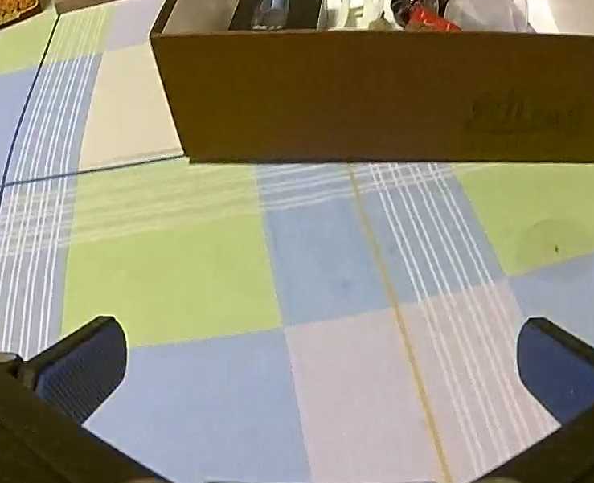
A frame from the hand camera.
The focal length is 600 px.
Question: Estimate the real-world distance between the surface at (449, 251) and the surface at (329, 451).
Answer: 15.9 cm

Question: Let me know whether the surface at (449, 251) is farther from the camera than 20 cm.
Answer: yes

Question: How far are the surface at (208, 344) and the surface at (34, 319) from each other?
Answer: 13.0 cm

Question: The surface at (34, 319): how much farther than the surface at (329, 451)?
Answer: 7.0 cm

